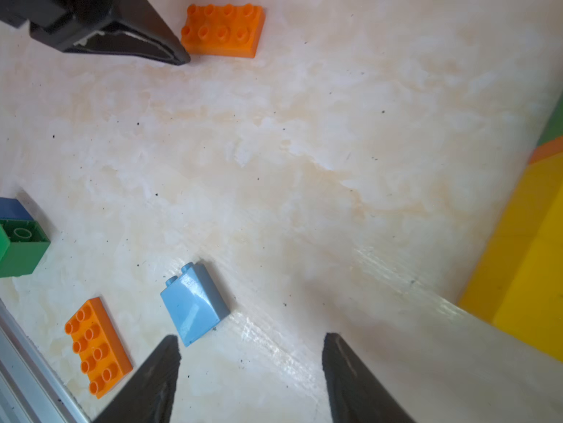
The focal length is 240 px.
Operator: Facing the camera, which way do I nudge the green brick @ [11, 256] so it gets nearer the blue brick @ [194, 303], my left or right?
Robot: left
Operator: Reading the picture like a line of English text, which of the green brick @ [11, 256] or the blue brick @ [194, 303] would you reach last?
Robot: the blue brick
